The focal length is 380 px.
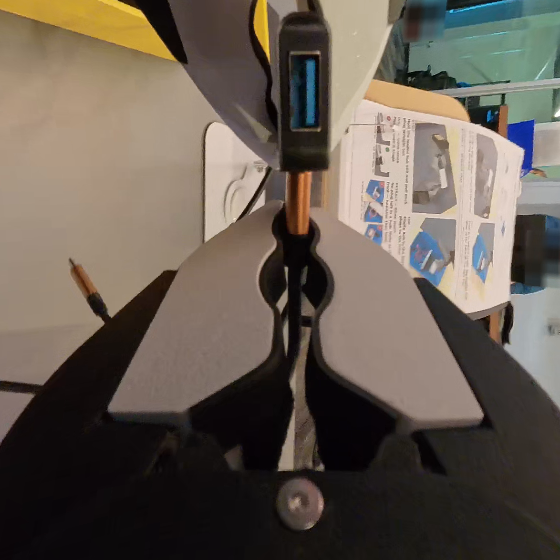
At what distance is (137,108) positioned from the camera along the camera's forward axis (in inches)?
15.04

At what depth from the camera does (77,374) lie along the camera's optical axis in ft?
0.241

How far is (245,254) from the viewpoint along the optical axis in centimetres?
10.0

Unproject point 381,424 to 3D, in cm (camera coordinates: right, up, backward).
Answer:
(1.7, -2.4, -6.7)

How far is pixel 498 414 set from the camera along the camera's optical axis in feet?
0.215

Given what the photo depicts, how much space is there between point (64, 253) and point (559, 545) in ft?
1.176

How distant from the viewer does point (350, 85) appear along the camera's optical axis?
12.3 cm

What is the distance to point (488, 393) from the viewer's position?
0.068 m

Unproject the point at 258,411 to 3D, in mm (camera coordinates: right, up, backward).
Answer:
(-4, -24, -74)

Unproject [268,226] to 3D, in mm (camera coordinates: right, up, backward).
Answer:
(-3, 16, -110)

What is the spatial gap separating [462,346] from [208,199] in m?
0.460

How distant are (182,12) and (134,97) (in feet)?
1.040

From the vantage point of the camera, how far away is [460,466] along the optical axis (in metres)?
0.059

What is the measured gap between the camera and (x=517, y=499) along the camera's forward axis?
0.056 metres

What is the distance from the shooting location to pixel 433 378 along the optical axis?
71mm
